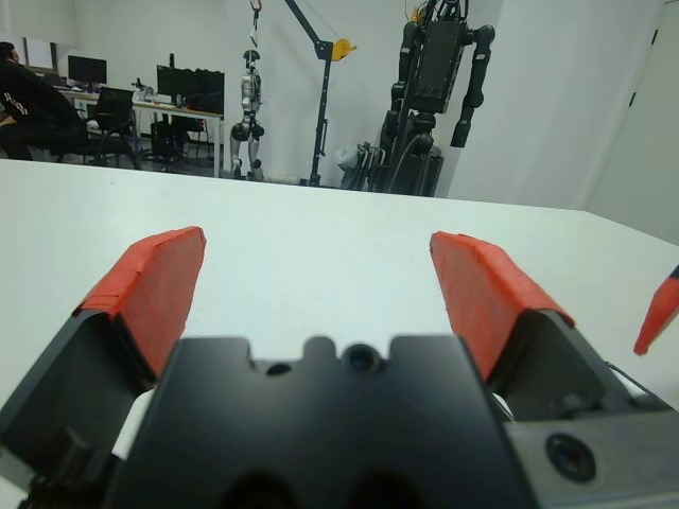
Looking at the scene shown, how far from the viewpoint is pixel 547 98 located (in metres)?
1.994

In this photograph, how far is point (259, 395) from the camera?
5.1 centimetres

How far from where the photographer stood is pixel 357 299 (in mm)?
284

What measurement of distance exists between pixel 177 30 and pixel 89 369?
15.158 ft

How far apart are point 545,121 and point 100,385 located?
268.9 centimetres

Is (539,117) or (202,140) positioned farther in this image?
(202,140)

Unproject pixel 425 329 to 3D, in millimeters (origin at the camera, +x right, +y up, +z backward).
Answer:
(86, -50, -257)

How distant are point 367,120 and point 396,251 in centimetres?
264.9

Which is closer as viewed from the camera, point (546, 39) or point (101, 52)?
point (546, 39)

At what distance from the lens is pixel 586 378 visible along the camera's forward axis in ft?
0.200

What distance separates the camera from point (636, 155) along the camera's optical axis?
6.645 ft

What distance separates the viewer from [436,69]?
1.685 metres

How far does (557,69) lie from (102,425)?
2712 mm

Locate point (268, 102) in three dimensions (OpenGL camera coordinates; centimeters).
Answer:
(-41.1, 134.8, -261.1)

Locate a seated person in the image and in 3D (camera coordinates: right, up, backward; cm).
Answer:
(32,107), at (-160.5, 89.1, -173.9)

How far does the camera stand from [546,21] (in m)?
1.810

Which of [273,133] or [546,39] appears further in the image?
[273,133]

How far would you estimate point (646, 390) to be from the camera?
0.723 ft
